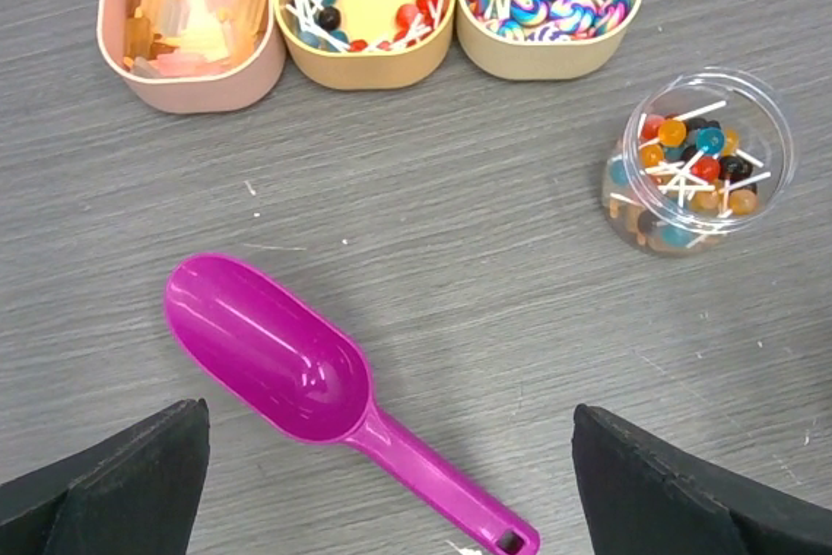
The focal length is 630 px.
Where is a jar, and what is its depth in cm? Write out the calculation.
Location: (698, 173)
Edge pixels: (654, 94), (735, 231)
Span in pixels = √((735 − 654)² + (231 − 94)²) = 159 px
Actual span ≈ 8.2 cm
Distance from the camera = focal length × actual span / span in pixels = 630 × 8.2 / 159 = 32.5 cm
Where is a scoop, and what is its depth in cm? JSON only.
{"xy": [278, 355], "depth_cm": 33.0}
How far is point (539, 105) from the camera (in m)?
0.379
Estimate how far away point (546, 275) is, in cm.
36.1
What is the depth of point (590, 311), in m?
0.356
